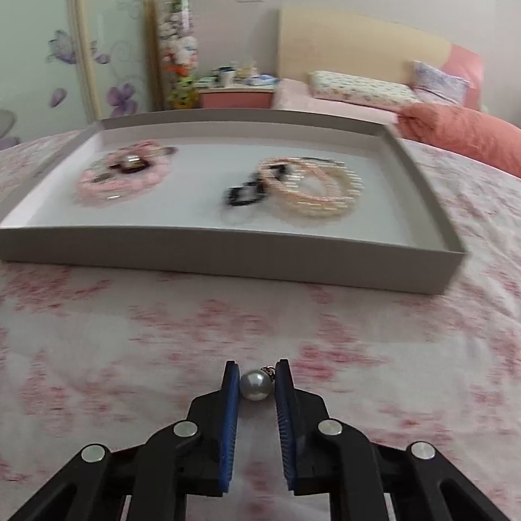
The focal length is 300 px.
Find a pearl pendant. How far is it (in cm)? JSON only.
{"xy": [254, 386], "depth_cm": 11.9}
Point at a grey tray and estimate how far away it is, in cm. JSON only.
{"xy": [229, 258], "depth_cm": 15.3}
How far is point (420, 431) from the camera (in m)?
0.111
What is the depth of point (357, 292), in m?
0.161
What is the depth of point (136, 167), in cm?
24.7
